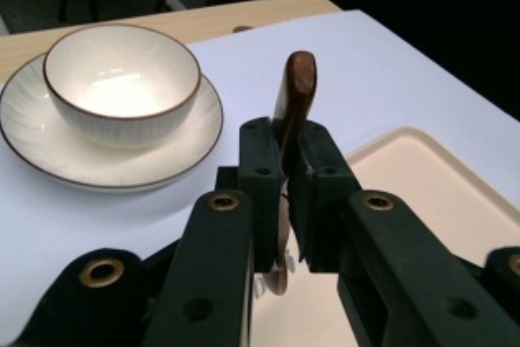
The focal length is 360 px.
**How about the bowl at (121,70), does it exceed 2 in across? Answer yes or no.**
yes

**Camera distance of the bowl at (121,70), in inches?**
12.4

